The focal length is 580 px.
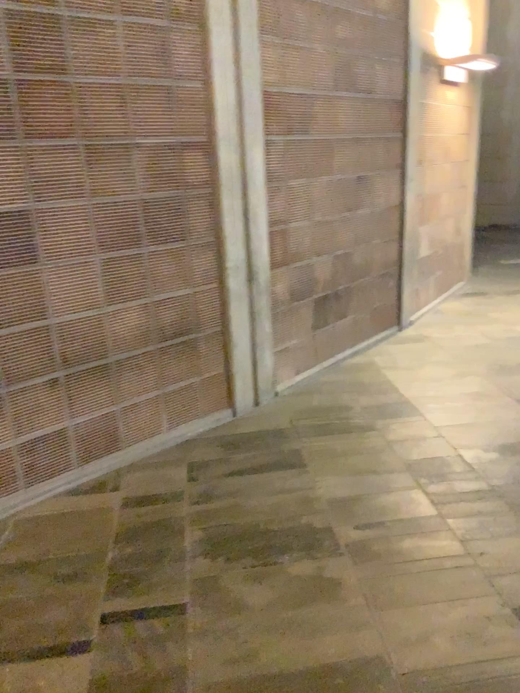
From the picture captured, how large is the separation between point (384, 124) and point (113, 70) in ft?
7.44

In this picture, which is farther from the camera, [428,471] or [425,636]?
[428,471]

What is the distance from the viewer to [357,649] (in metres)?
1.78

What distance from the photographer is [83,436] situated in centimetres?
280

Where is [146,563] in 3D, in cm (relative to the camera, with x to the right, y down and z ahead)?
(-43, 86, 221)

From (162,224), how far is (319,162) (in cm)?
126

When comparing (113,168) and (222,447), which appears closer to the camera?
(113,168)

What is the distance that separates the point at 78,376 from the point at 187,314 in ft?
2.17

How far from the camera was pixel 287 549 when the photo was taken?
2.25m

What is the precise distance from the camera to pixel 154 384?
303cm

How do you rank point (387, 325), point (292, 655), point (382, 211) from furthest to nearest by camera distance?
point (387, 325) → point (382, 211) → point (292, 655)

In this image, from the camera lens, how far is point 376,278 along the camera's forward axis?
4.43 metres

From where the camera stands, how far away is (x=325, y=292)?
12.8 feet

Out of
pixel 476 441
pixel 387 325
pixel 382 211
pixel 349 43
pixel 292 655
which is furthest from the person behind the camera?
pixel 387 325

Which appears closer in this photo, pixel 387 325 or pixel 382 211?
pixel 382 211

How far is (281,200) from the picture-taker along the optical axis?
134 inches

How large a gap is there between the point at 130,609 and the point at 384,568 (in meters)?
0.92

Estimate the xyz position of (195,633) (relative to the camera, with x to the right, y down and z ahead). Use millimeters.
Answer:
(-208, 958, 1872)

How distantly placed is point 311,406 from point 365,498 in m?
1.02

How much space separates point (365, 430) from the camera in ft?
10.5

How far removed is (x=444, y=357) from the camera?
165 inches

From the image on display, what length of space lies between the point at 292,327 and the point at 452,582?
1953 mm

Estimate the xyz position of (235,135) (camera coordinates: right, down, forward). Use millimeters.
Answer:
(-122, -1071, 3029)
